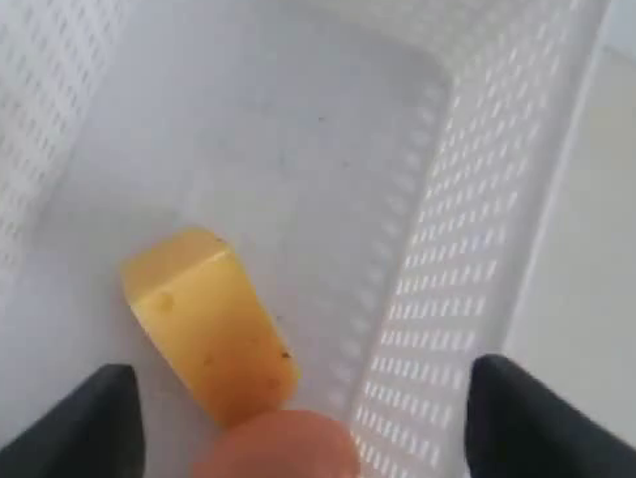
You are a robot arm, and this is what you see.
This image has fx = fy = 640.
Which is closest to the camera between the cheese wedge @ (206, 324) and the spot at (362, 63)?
The cheese wedge @ (206, 324)

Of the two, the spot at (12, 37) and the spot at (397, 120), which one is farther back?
The spot at (397, 120)

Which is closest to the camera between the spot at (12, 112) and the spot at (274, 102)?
The spot at (12, 112)

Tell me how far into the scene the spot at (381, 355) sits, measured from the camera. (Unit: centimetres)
22.9 cm

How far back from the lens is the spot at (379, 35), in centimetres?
25.3 cm

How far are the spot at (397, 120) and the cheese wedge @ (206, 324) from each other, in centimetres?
11.2 cm

